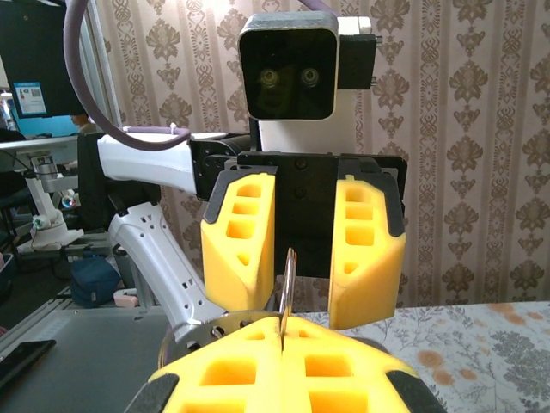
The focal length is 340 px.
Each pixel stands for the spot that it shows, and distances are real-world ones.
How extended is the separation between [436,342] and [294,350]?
0.607 metres

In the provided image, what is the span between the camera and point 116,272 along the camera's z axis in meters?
0.855

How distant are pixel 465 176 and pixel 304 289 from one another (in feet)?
1.357

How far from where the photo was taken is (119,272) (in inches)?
33.78

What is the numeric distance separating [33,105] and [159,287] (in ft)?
1.992

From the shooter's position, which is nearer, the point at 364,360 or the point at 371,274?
the point at 364,360

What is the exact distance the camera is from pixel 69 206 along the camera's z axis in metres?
1.152

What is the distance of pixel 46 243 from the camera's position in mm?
1149

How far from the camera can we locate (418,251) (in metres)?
0.721

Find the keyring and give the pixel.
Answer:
(287, 284)

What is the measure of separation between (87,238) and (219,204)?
1289 millimetres

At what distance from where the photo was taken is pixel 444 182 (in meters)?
0.675

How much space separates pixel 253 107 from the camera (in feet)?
0.538

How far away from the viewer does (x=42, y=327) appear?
74.0 cm

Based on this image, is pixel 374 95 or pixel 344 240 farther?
pixel 374 95

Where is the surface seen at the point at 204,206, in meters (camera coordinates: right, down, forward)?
(-0.157, 0.000, 0.725)

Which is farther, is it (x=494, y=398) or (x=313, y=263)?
(x=494, y=398)

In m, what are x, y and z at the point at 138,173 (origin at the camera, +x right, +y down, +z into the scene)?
(-0.157, -0.037, 0.378)
